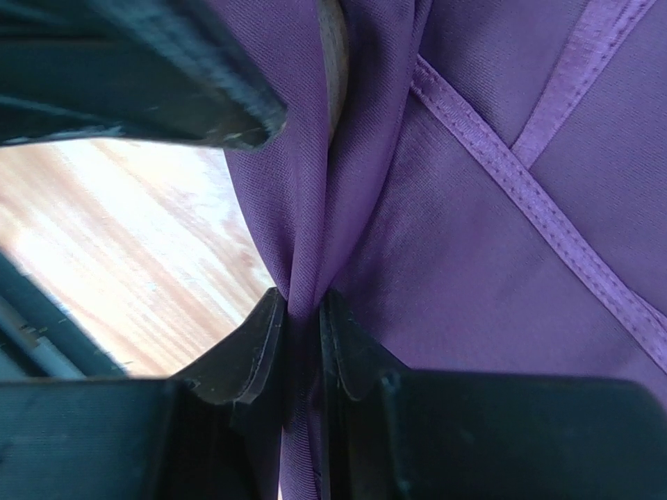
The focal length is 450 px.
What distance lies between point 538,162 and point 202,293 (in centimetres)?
12.0

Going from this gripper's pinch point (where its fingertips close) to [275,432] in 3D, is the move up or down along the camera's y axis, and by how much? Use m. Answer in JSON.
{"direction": "down", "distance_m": 0.026}

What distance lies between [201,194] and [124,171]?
3.1cm

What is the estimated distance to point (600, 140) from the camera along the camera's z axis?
0.132 metres

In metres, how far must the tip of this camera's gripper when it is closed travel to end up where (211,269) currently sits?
0.036

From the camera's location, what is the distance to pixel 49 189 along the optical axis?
0.164 metres

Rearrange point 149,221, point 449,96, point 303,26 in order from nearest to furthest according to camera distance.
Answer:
point 303,26
point 449,96
point 149,221

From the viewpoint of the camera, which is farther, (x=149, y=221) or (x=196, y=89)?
(x=149, y=221)

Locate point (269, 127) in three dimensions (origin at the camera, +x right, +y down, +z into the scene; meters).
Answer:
(-0.011, -0.020, 0.074)

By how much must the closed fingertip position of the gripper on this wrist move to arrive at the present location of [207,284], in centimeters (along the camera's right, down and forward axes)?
(-3.5, -0.4, 1.3)

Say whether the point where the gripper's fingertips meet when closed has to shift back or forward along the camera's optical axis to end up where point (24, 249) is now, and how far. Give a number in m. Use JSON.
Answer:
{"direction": "forward", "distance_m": 0.023}

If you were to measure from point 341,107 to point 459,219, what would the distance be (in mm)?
49

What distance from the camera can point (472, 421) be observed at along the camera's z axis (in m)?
0.033

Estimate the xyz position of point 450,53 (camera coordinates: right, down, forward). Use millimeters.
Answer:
(33, -57, 131)

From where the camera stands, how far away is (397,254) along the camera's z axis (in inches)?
5.68

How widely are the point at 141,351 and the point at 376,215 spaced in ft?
0.355

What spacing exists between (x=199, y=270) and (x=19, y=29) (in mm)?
120

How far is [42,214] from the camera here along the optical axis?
0.549ft

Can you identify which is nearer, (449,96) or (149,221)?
(449,96)

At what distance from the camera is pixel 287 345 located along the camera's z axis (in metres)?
0.119

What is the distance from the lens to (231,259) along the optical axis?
0.518ft

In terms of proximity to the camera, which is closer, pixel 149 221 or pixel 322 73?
pixel 322 73

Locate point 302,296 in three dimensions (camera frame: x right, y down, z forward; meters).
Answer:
(-0.009, 0.012, 0.121)

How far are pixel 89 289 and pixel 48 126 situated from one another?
125 mm

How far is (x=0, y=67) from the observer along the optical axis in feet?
0.173

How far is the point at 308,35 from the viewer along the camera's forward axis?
0.356 ft

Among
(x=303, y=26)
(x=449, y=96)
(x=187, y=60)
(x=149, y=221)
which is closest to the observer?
(x=187, y=60)
